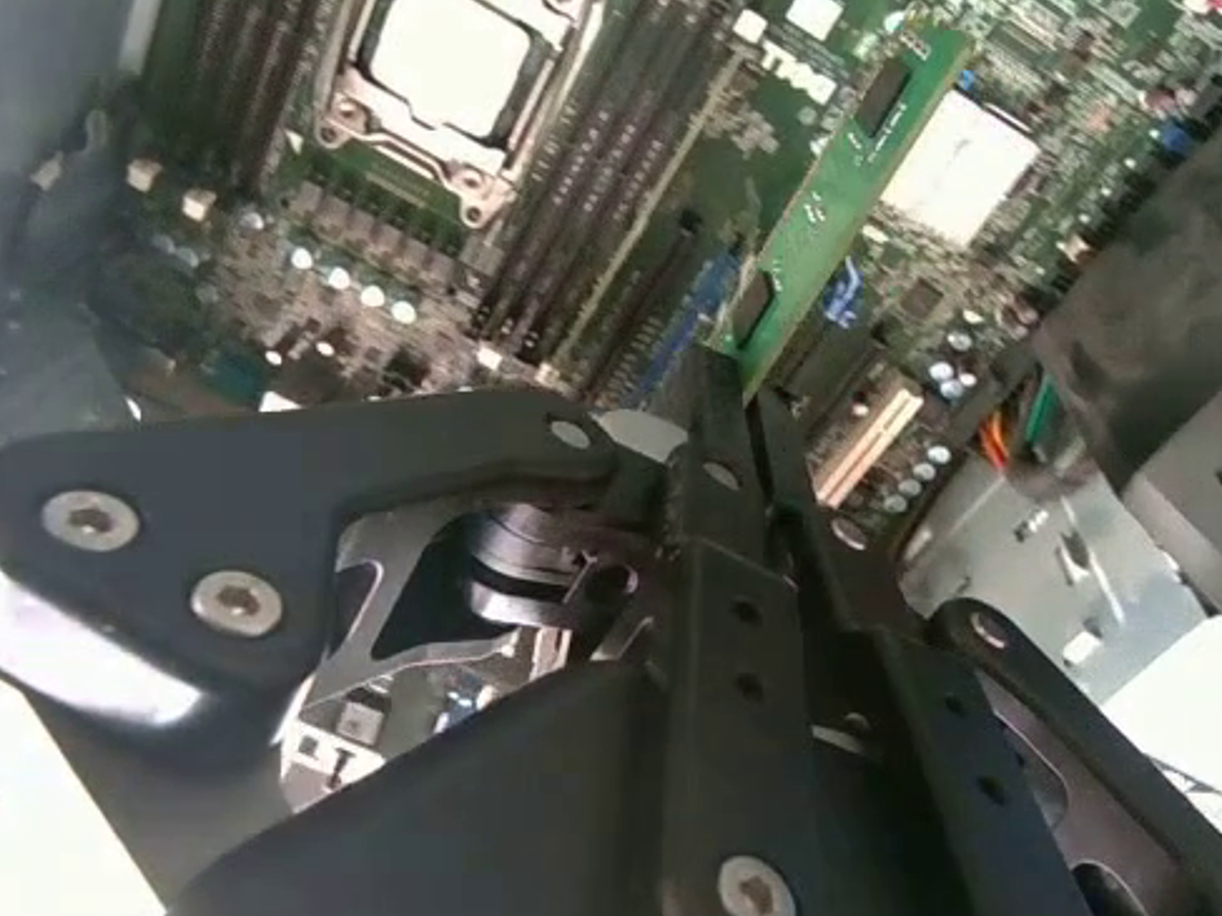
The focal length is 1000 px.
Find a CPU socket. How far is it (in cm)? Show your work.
Location: (465, 31)
Edge pixels: (340, 11), (565, 99)
Apparent size = √((565 − 340)² + (99 − 11)²) = 242 px
Actual size ≈ 7.6 cm
Depth = focal length × actual size / apparent size = 1000 × 7.6 / 242 = 31.4 cm
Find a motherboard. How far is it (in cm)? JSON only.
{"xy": [480, 126], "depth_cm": 33.2}
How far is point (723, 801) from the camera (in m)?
0.072
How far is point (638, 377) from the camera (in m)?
0.386
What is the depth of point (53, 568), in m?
0.069
